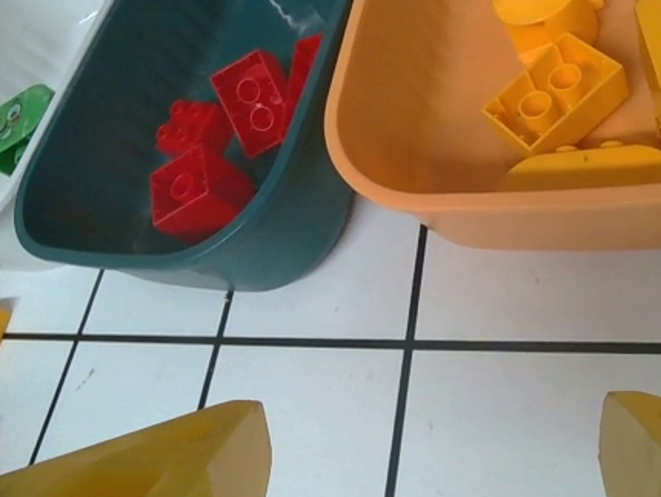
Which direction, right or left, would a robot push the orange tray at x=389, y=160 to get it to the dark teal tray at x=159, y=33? left
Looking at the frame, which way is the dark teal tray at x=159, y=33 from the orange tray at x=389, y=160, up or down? up
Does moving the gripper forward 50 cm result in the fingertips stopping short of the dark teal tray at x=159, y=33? Nope
